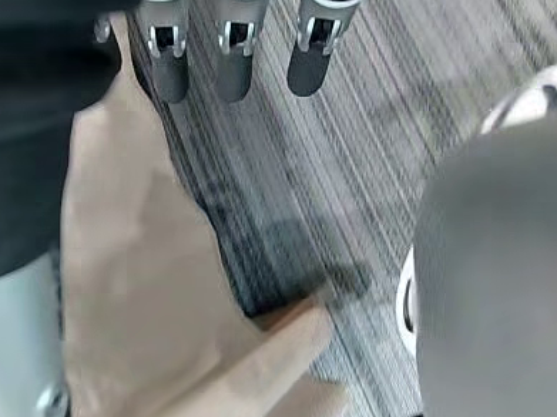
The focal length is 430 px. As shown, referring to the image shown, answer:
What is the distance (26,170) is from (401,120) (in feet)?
1.815

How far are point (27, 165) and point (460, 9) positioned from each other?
0.609 m

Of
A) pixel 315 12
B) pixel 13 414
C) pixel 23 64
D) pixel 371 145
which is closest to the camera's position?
pixel 23 64

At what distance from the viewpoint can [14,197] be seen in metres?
0.063

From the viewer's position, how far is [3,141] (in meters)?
0.055

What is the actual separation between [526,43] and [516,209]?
0.477 m

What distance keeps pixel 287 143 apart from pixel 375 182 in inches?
4.94

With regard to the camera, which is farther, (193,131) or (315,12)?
(193,131)

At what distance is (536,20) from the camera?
1.803 feet

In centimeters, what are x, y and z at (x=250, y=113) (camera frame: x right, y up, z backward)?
(-4.1, 13.5, -60.6)

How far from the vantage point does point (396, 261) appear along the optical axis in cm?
57.4

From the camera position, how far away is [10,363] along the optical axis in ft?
0.252

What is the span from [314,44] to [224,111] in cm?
48.1

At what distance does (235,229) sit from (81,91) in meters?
0.554

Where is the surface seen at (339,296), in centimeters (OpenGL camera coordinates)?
(7.7, -11.5, -58.6)

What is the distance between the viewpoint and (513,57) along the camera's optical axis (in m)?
0.553

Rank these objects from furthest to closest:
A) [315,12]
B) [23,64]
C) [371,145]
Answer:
[371,145] > [315,12] > [23,64]

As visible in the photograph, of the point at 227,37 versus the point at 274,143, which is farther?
the point at 274,143

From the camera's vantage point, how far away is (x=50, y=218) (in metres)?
0.079

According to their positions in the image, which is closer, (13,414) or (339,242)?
(13,414)

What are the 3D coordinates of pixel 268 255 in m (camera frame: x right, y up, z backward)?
(-0.015, -0.065, -0.602)

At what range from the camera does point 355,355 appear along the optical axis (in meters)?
0.589

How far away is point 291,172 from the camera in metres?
0.595
